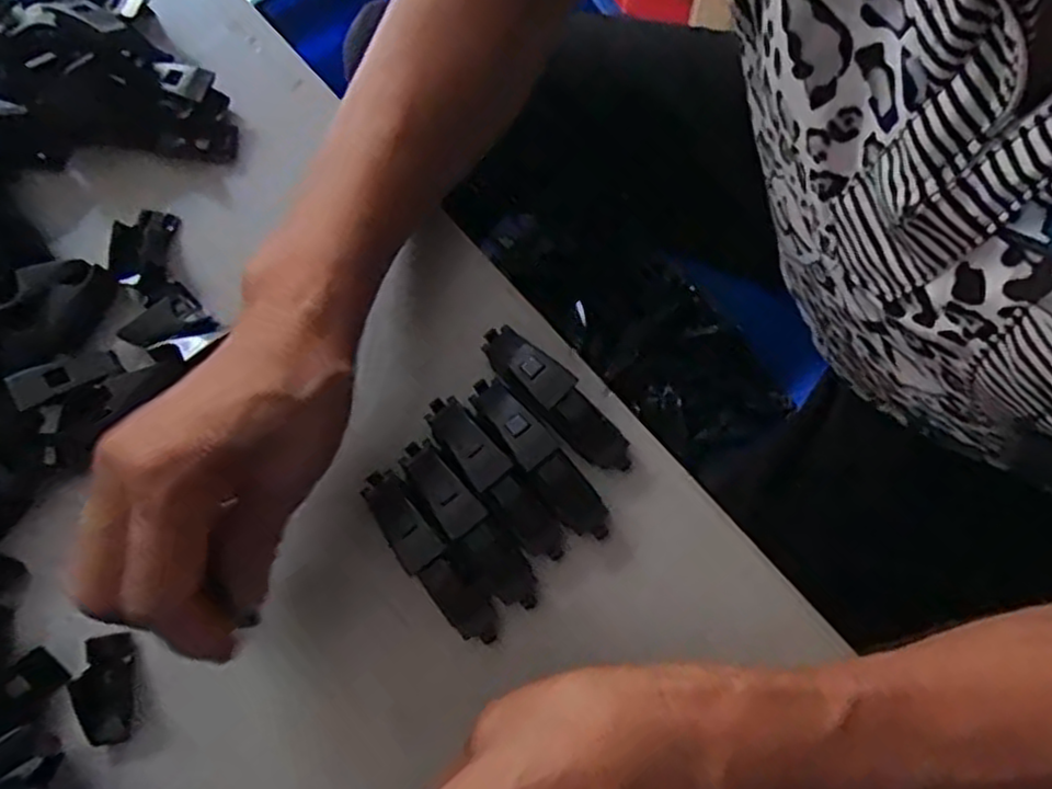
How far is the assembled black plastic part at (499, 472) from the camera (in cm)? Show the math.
Endpoints: (432, 403), (560, 555)
Real span ~ 8.2 cm
Span in pixels = sqrt((560 - 432)**2 + (555 - 403)**2) = 199 px
Focal length ~ 750 px
Depth = focal length * real span / span in pixels = 750 * 8.2 / 199 = 30.9 cm
